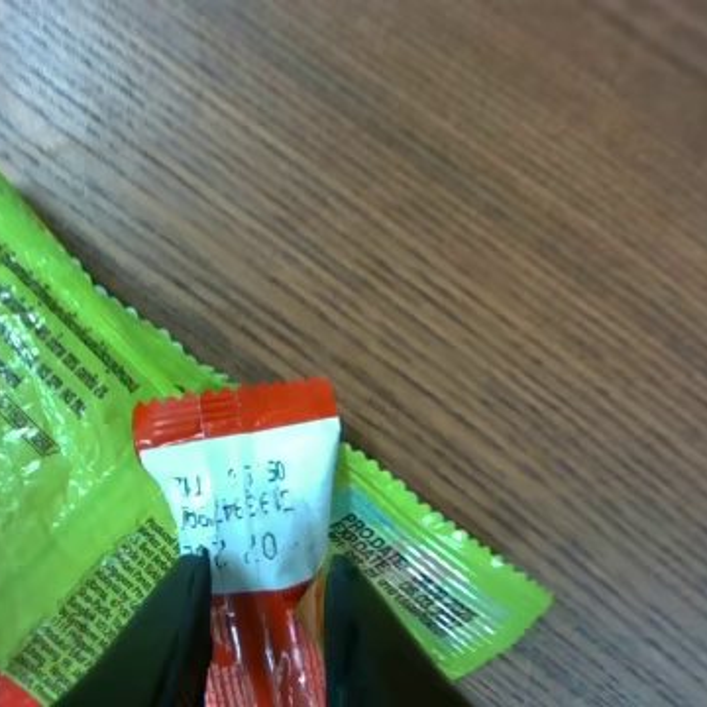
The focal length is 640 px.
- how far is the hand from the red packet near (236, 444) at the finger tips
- 2.1 centimetres
